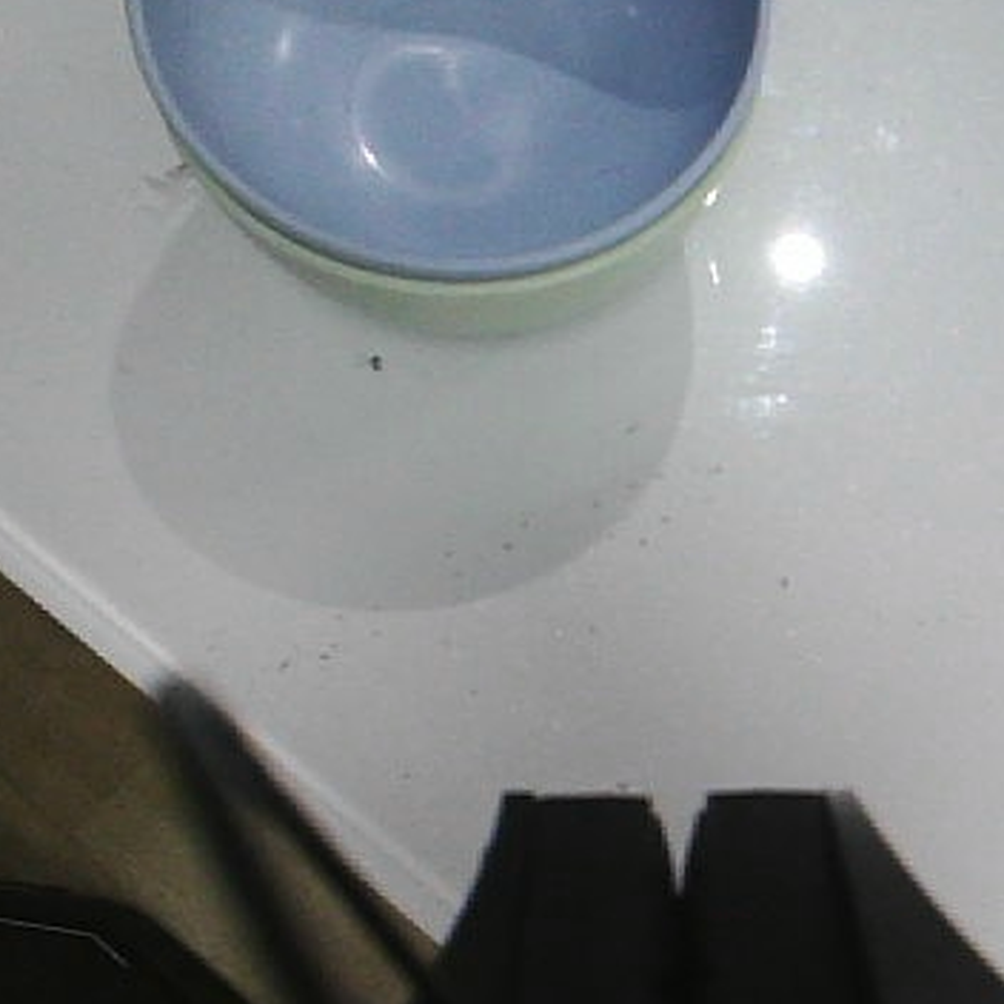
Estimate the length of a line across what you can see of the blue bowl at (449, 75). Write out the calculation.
Physical span: about 12.7 cm
Edge pixels: (146, 75), (754, 75)
Span in pixels = 754 - 146 = 608 px
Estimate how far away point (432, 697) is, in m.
0.317
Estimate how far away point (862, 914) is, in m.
0.096
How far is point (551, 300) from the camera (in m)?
0.301
